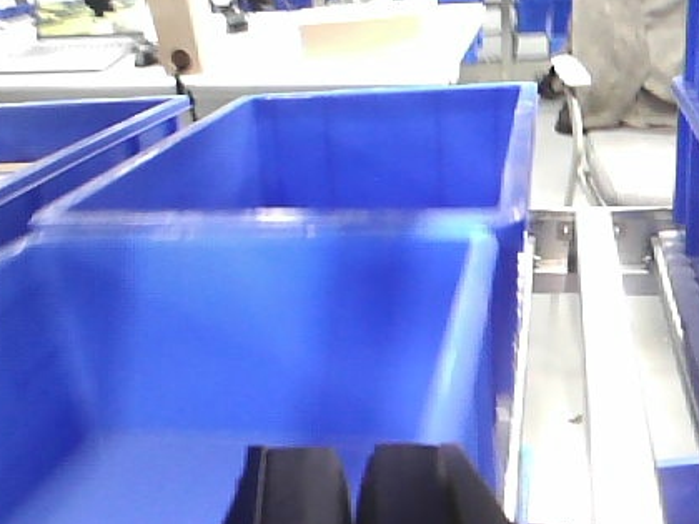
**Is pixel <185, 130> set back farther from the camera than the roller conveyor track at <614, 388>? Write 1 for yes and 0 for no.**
1

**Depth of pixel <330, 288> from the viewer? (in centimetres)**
Roughly 52.3 cm.

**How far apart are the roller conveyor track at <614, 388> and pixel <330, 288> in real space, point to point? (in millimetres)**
It's about 231 mm.

